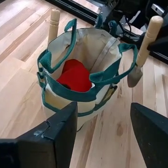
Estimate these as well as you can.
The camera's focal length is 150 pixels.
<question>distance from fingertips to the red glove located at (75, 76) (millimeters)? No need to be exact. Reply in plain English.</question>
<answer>About 224 mm from the red glove located at (75, 76).</answer>
